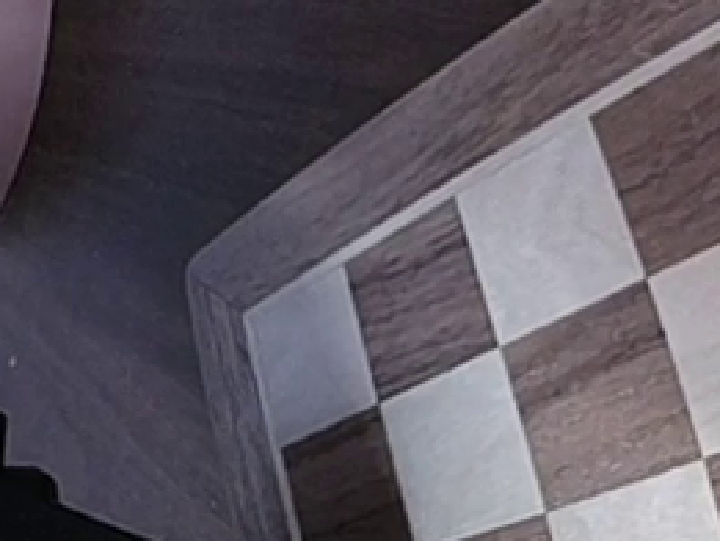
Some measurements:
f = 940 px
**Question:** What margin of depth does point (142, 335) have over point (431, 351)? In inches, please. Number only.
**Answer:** 4.6

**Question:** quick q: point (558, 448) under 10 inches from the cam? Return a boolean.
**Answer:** true

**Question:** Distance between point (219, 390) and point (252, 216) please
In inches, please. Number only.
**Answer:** 1.6

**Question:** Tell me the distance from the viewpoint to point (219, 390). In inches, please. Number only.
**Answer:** 8.5

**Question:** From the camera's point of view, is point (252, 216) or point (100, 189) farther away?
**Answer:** point (100, 189)

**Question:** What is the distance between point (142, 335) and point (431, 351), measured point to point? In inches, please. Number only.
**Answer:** 5.6

